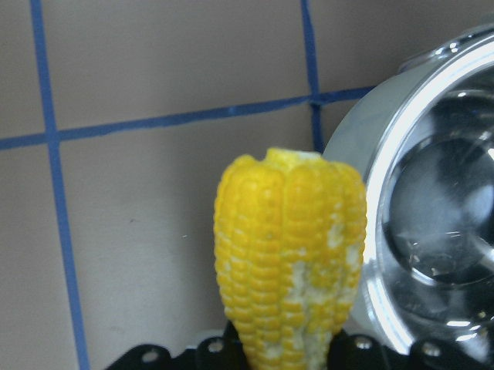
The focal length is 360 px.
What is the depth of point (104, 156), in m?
0.290
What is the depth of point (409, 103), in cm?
17.9
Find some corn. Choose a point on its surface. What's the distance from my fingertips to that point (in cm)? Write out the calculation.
Where the fingertips would meet: pixel (276, 314), depth: about 16.0 cm
Corn: pixel (290, 220), depth: about 9.9 cm
Forward = object depth - fingertip depth = 9.9 - 16.0 = -6.1 cm
Right of the fingertips: about -0.1 cm
Down from the fingertips: about -4.8 cm
Total distance = sqrt(forward^2 + right^2 + down^2) = sqrt((-6.1)^2 + (-0.1)^2 + (-4.8)^2) = 7.8 cm
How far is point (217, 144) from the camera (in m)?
0.293
